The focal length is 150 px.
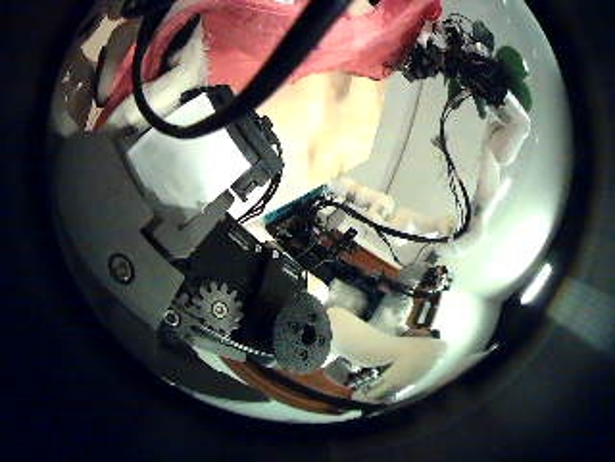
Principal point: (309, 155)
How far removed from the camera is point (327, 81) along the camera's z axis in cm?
38.4

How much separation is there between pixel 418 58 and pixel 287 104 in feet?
1.02

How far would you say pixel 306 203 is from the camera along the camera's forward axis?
0.64 metres

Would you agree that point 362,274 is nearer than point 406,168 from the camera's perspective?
Yes

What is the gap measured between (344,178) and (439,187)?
1007 millimetres

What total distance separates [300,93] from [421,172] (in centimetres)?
125.4

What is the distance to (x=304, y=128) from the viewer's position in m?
0.39

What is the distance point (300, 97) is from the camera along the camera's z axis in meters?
0.34

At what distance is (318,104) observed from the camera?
0.39 metres

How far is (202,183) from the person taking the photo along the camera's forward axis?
23.8 cm

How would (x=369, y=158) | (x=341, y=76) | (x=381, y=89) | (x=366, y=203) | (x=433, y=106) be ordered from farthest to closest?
1. (x=369, y=158)
2. (x=433, y=106)
3. (x=381, y=89)
4. (x=366, y=203)
5. (x=341, y=76)

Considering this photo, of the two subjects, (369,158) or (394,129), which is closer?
(394,129)

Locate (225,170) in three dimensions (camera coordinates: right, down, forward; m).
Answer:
(-0.170, 0.029, 0.268)

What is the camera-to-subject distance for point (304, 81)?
32.8cm

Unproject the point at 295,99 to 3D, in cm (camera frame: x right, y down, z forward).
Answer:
(-3.5, -13.4, 33.0)

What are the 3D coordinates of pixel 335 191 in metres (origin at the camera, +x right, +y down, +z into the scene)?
(0.120, 0.166, 0.666)

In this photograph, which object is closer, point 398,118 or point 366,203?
point 366,203

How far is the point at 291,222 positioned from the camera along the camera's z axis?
2.329 ft

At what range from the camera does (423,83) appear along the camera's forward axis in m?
0.88

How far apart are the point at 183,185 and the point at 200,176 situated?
3.9 centimetres

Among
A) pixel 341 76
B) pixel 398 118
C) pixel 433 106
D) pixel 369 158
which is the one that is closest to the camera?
pixel 341 76

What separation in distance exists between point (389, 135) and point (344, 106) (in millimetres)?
911

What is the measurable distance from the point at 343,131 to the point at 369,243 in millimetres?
1636
